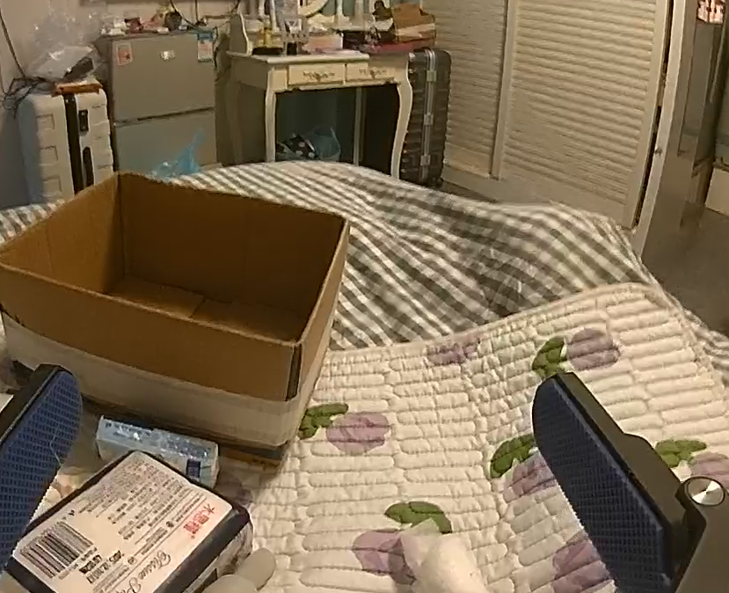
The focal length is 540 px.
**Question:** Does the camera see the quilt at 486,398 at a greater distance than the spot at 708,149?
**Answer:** no

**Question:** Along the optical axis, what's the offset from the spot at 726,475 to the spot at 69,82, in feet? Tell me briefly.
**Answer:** by 4.0ft

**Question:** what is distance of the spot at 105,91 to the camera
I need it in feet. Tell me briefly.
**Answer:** Looks like 5.2ft.

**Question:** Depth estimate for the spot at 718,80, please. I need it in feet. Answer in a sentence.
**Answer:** The depth is 7.5ft.

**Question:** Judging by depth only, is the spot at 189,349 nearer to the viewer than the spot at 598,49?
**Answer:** yes

